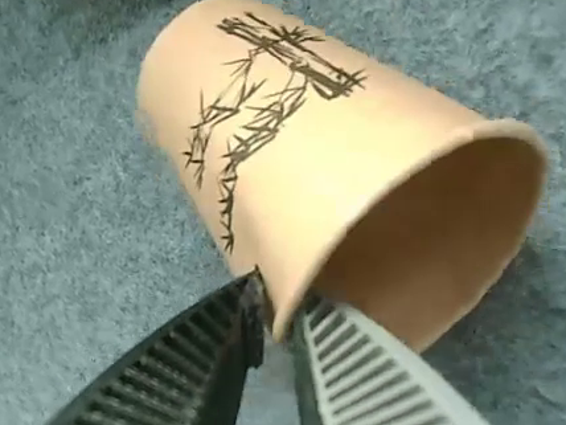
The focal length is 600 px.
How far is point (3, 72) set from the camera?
0.917 feet

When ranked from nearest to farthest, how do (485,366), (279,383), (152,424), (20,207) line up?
(152,424)
(485,366)
(279,383)
(20,207)

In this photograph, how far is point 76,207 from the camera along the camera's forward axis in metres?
0.268

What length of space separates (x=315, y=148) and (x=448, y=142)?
0.025 metres

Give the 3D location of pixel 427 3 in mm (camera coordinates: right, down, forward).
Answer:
(40, -57, 163)

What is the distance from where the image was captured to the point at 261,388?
0.740ft

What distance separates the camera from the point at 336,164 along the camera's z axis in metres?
0.110

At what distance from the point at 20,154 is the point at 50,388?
0.390ft

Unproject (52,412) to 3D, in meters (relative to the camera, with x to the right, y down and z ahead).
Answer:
(-0.118, 0.102, 0.310)

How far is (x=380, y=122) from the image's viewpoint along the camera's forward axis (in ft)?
0.366

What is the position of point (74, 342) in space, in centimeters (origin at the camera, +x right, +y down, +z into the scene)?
(-9.9, 6.2, 28.7)

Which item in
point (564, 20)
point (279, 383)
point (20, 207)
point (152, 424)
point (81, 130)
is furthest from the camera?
point (20, 207)

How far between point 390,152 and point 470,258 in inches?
2.60

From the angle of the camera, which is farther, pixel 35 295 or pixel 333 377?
pixel 35 295

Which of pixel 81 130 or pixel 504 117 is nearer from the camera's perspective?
pixel 504 117

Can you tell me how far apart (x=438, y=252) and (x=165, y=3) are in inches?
5.21

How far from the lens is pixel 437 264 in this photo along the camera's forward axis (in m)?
0.165

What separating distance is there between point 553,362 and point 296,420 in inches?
3.71

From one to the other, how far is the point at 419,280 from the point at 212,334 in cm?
7.4

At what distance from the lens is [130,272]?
25.5cm

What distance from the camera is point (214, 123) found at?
138 millimetres

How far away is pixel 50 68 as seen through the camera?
260 millimetres

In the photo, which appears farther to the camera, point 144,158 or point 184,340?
point 144,158
